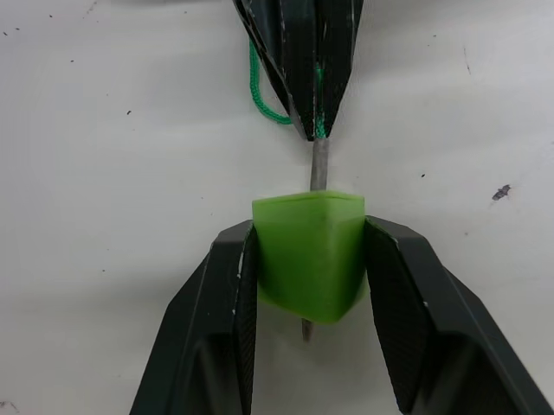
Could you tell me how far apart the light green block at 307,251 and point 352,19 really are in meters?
0.058 meters.
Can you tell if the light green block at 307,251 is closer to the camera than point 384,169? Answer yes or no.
Yes.
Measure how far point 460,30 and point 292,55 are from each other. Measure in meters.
0.072 meters.
